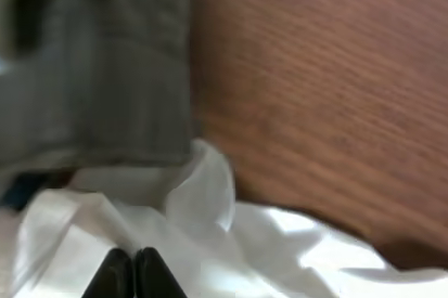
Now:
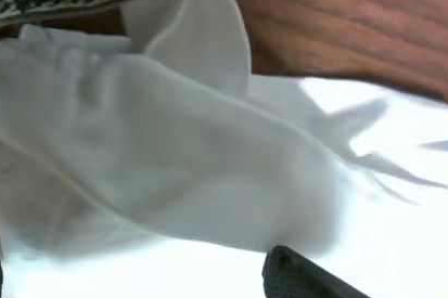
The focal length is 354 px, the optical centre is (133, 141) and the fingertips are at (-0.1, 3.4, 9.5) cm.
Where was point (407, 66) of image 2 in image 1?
[338, 209]
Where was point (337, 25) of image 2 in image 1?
[292, 174]
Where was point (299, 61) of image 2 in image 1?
[266, 194]
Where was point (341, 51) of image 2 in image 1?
[294, 192]
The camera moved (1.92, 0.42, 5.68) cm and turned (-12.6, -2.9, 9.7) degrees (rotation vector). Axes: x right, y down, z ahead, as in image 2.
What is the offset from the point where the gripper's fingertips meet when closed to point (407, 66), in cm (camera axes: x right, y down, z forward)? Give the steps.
Match in image 1: (338, 209)
Lens distortion: small
With the camera's turn undone = (338, 209) rotated by (12.6, 2.9, -9.7) degrees = (363, 94)
Parallax in x = 363 - 407 = -44 px
Pixels from centre = 363 - 133 = 230 px
Depth = (focal length * move right - pixels from centre * move ahead) / parallax = (354 * 1.92 - 230 * 5.68) / (-44) = (679.68 - 1306.4) / (-44) = -626.72 / (-44) = 14.2 cm
Right of the camera = (x - centre x) * depth / focal length = (407 - 133) * 14.2 / 354 = 11.0 cm
Down from the camera = (y - centre y) * depth / focal length = (66 - 141) * 14.2 / 354 = -3.0 cm
From the fingertips = (right, down, depth) - fingertips = (11.0, -3.0, 14.2) - (-0.1, 3.4, 9.5) = (11.1, -6.4, 4.7) cm
Between the fingers? no
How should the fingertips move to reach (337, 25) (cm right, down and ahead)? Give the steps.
Match in image 1: (292, 174)
Lens distortion: small
With the camera's turn undone = (292, 174) rotated by (12.6, 2.9, -9.7) degrees = (313, 66)
Parallax in y = 66 - 25 = 41 px
Pixels from centre = 66 - 141 = -75 px
Depth = (focal length * move down - pixels from centre * move ahead) / parallax = (354 * 0.42 - (-75) * 5.68) / 41 = (148.68 - (-426)) / 41 = 574.68 / 41 = 14.0 cm
Right of the camera = (x - centre x) * depth / focal length = (337 - 133) * 14.0 / 354 = 8.1 cm
Down from the camera = (y - centre y) * depth / focal length = (25 - 141) * 14.0 / 354 = -4.6 cm
From the fingertips = (right, down, depth) - fingertips = (8.1, -4.6, 14.0) - (-0.1, 3.4, 9.5) = (8.2, -8.0, 4.5) cm
Between the fingers? no
